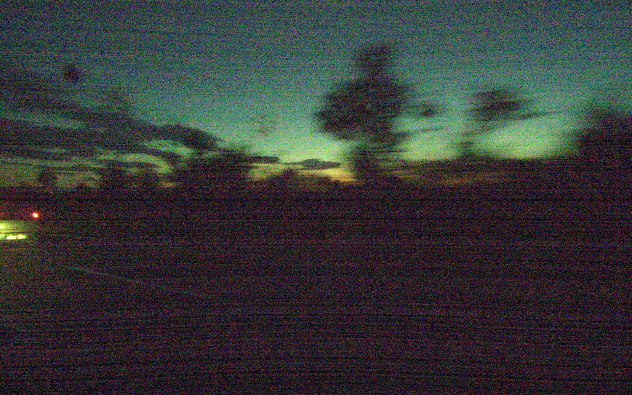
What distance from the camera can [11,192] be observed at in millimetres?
48606

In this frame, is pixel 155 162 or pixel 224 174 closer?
pixel 224 174

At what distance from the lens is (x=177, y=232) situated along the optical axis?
1803 cm

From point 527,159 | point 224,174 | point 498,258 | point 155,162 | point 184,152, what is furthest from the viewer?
point 155,162

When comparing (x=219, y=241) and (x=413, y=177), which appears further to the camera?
(x=413, y=177)

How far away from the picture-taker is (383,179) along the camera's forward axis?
1672 centimetres

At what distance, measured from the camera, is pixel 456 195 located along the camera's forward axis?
15345mm

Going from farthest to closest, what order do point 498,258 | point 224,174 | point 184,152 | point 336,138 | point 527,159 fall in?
point 184,152, point 224,174, point 336,138, point 527,159, point 498,258

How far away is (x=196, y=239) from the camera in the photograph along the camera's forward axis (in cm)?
1470

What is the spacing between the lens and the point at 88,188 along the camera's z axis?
35.7 metres

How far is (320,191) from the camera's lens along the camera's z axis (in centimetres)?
1957

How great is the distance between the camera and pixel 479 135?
15.8 metres

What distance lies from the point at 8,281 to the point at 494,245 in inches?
488

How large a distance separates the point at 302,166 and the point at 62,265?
47.6 feet

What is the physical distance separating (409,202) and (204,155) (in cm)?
1545

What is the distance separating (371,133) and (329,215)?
511 centimetres

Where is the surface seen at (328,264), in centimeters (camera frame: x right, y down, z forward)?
(31, 153, 846)

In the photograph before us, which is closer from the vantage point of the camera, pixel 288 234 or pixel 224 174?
pixel 288 234

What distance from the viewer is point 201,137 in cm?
2582

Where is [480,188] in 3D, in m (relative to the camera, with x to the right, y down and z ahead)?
(7.41, -0.64, 14.58)

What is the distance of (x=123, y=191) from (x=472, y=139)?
3024 centimetres

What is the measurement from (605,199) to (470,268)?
316 inches

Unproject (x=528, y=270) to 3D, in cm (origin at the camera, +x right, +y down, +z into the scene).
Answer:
(500, 152, 764)
